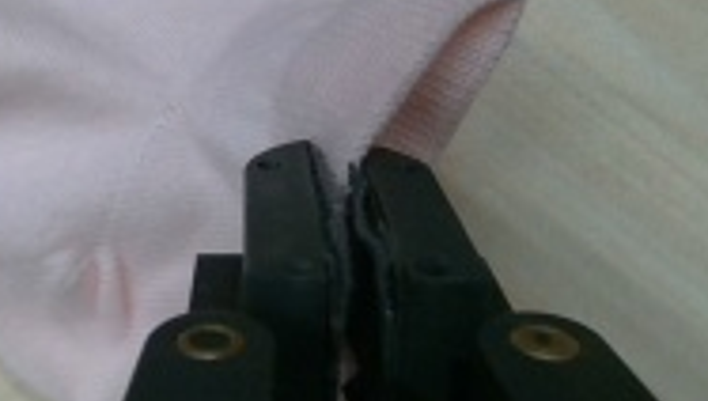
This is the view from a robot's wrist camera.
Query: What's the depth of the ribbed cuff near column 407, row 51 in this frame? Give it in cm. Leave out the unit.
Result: 10.1
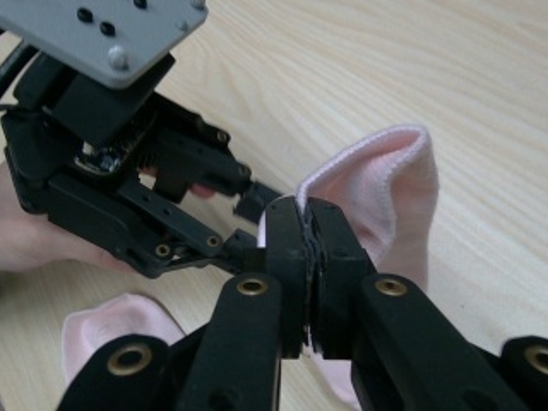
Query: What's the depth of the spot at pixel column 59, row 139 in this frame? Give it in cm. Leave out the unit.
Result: 14.4
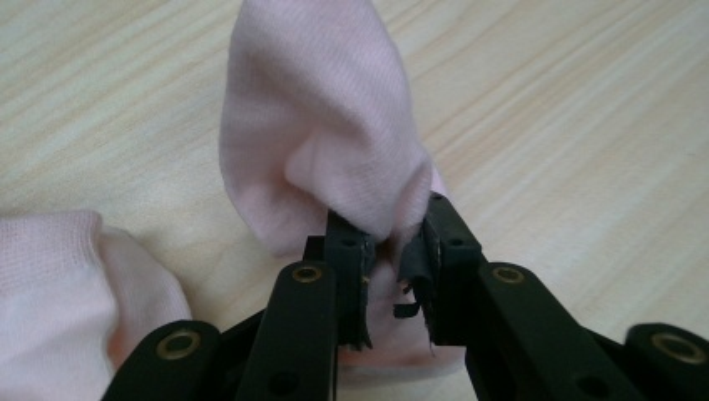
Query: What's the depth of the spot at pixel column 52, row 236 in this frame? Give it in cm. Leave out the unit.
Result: 8.4
